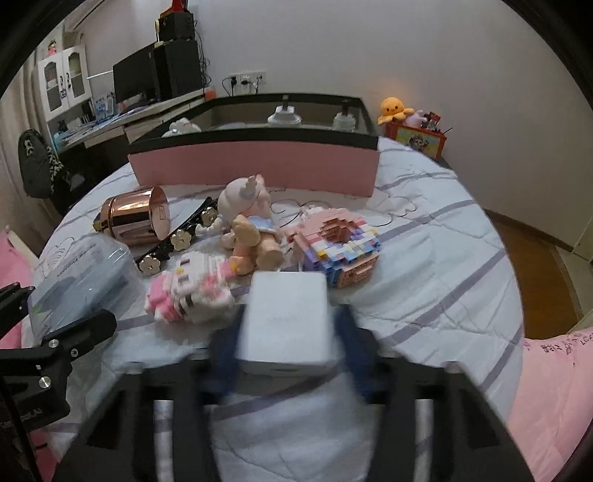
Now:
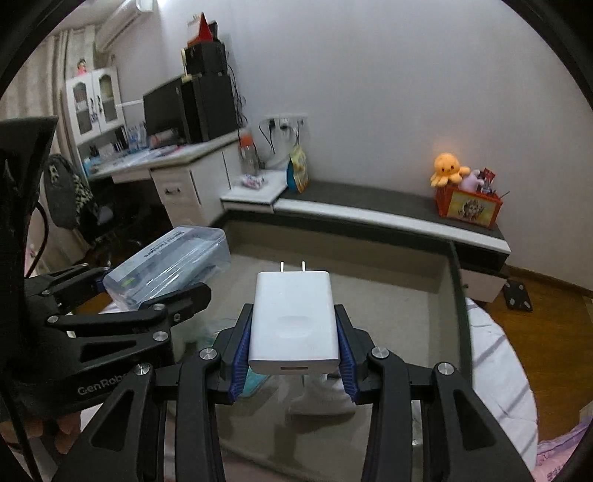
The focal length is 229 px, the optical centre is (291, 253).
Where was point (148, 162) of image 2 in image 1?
[121, 119]
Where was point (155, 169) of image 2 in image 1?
[128, 125]
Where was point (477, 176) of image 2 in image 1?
[421, 115]
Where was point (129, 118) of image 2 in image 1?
[96, 91]
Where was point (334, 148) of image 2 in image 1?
hidden
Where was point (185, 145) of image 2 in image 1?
[156, 102]
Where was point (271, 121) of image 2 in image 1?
[233, 78]
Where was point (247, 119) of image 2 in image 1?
[210, 78]
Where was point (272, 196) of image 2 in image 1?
hidden
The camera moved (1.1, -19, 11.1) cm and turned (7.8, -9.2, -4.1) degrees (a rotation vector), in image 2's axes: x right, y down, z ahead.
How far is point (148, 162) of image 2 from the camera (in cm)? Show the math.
Same point in image 1: (121, 119)
Lens distortion: too large to triangulate
Estimated depth ≈ 92.0 cm
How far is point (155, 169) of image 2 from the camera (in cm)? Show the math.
Same point in image 1: (128, 125)
Lens distortion: too large to triangulate
Estimated depth ≈ 92.9 cm
